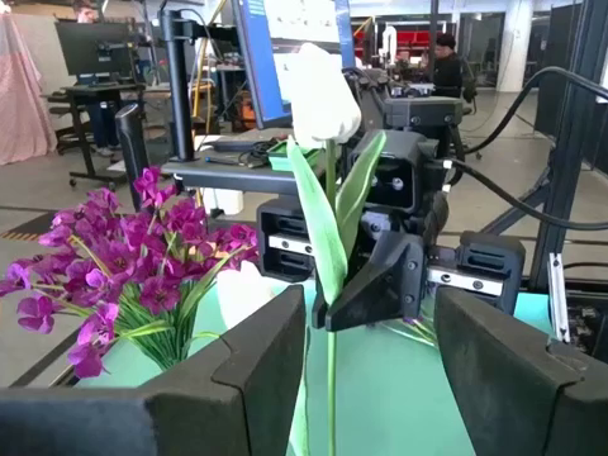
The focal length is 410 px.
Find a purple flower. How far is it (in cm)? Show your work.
Location: (34, 308)
Opposite edges: (18, 308), (53, 317)
Size in the image = √((53 - 18)² + (317 - 308)²) = 36 px
Real size ≈ 2.7 cm
Depth = focal length · real size / size in the image = 410 · 2.7 / 36 = 30.8 cm
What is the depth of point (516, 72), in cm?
519.8
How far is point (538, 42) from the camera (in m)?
4.994
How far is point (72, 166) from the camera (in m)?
4.605
